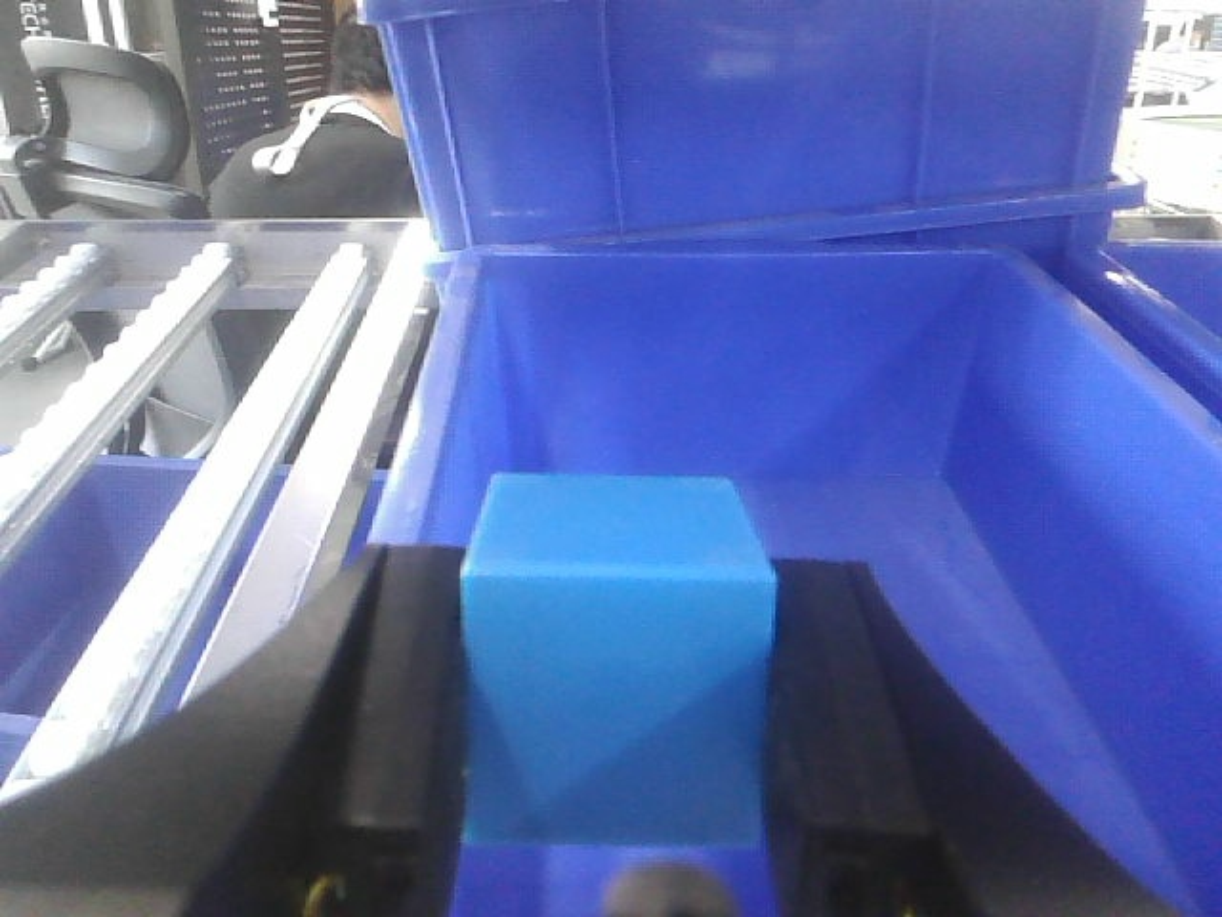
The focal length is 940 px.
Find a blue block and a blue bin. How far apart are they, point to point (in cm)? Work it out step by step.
Blue block: at (621, 593), depth ≈ 10.0 cm
Blue bin: at (566, 119), depth ≈ 56.9 cm
Offset across the image ≈ 19.7 cm
Depth offset = 56.9 - 10.0 = 46.9 cm
Total distance = √(offset across the image² + depth offset²) = √(19.7² + 46.9²) = 50.9 cm
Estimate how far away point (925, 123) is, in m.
0.573
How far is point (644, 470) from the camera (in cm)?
65.1
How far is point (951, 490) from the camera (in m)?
0.640
